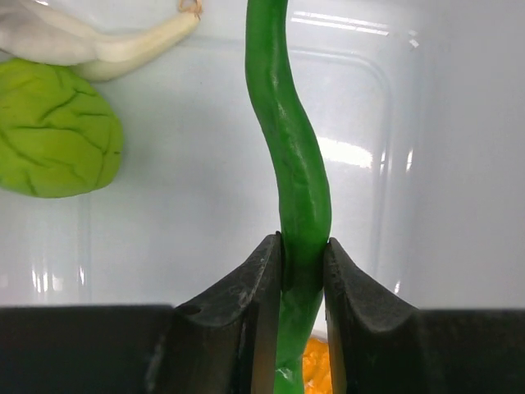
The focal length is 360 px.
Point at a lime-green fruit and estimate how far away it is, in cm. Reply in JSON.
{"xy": [43, 129], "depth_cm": 15.7}
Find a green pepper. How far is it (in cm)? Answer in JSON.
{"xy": [285, 125], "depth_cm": 11.4}
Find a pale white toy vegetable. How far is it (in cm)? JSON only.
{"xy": [34, 32], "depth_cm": 16.6}
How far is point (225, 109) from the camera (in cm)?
22.7
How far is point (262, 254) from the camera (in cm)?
12.1
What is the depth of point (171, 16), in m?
0.214
